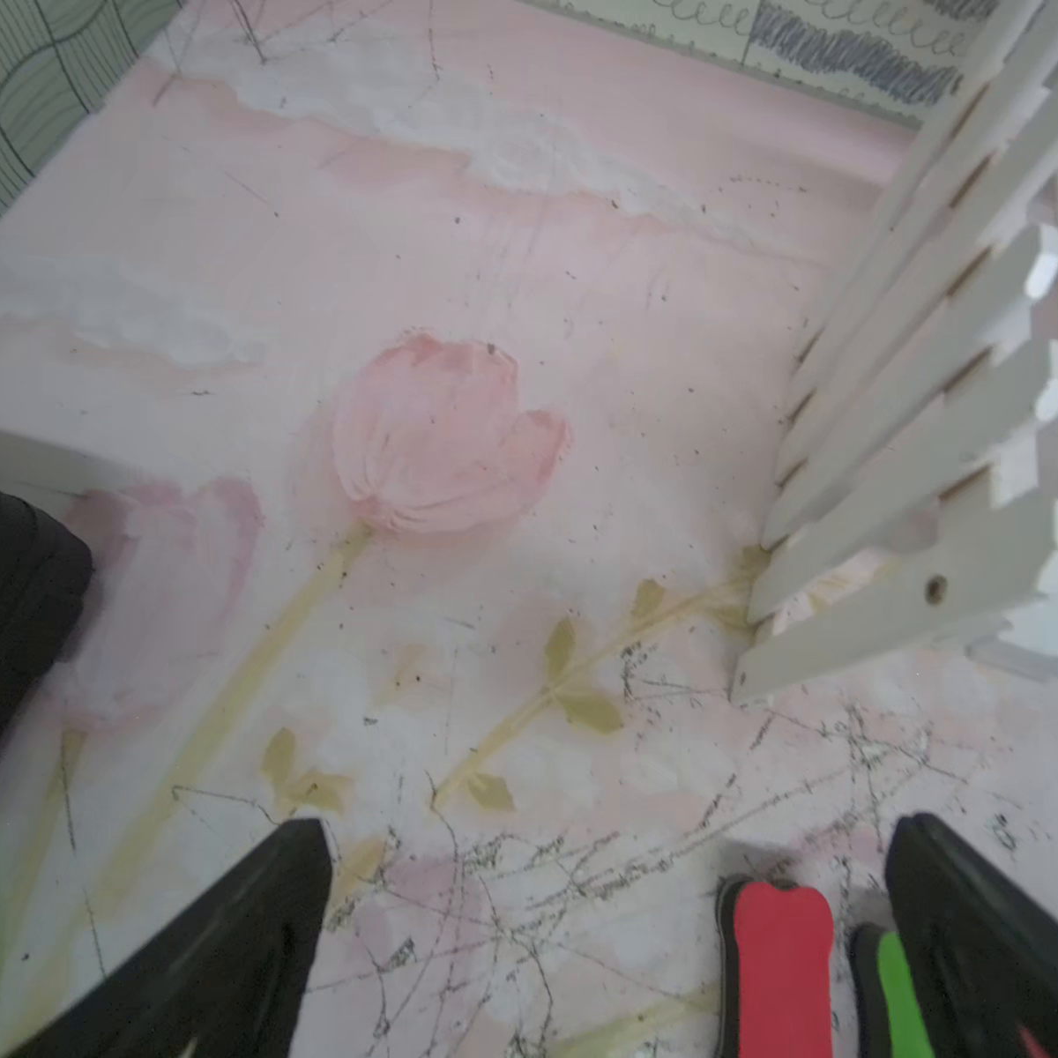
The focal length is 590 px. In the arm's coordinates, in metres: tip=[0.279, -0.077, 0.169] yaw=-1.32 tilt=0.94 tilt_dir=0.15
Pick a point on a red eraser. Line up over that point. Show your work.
Red eraser: pixel (778, 964)
Going straight down, the gripper lands at: (554, 841)
Gap right in the picture: about 0.080 m
Gap up in the picture: about -0.036 m
Picture right, in the arm's axes = (cos(yaw), sin(yaw)) = (cos(-1.32), sin(-1.32)) = (0.248, -0.969)
Picture up, in the arm's axes = (-sin(yaw), cos(yaw)) = (0.969, 0.248)
Move = gap right * picture right + gap up * picture up = 0.080 * (0.248, -0.969) + (-0.036) * (0.969, 0.248) = (-0.015, -0.086) m
Target = tip + move = (0.279, -0.077) + (-0.015, -0.086) = (0.264, -0.163) m
Distance to move = sqrt((-0.015)^2 + (-0.086)^2) = 0.087 m
Lined up to begin with (within 0.02 m)? 0.087 >= 0.02, so no
